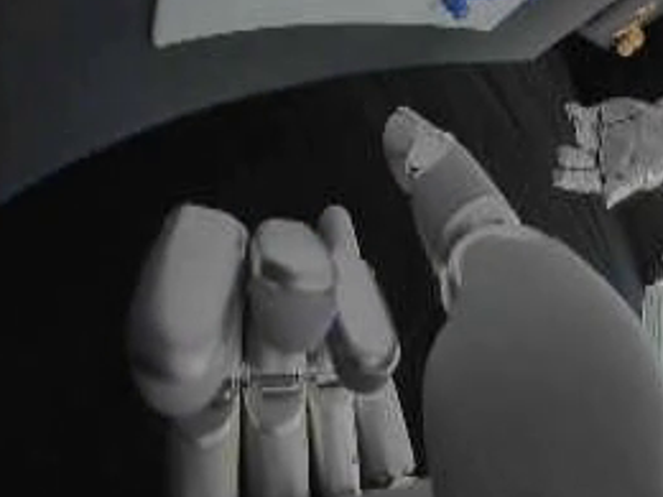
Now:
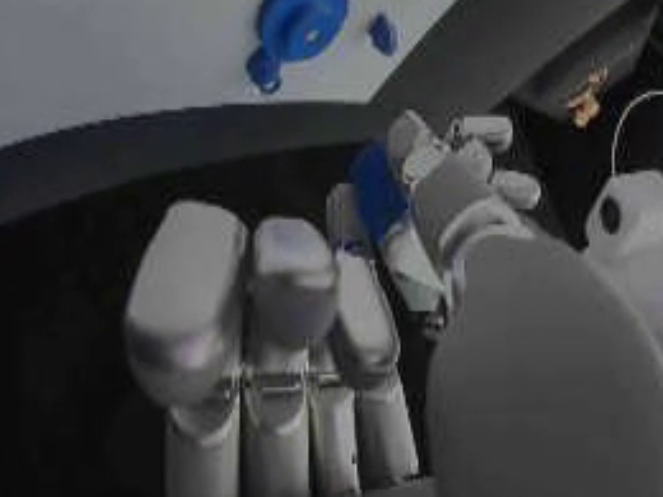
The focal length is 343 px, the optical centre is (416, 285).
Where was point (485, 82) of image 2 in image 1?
[565, 14]
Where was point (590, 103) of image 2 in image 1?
[635, 34]
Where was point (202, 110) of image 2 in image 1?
[395, 24]
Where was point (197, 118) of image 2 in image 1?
[389, 30]
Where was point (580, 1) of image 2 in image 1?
out of view
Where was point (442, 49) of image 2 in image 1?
out of view
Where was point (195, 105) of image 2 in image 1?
[398, 20]
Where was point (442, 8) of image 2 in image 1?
out of view
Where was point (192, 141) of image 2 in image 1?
[376, 49]
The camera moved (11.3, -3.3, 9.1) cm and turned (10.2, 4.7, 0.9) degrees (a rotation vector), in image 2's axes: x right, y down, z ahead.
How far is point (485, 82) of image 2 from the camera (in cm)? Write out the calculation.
In image 1: (565, 14)
Lens distortion: too large to triangulate
Depth ≈ 52.0 cm
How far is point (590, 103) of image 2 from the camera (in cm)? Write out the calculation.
In image 1: (635, 34)
Lens distortion: too large to triangulate
Depth ≈ 175.7 cm
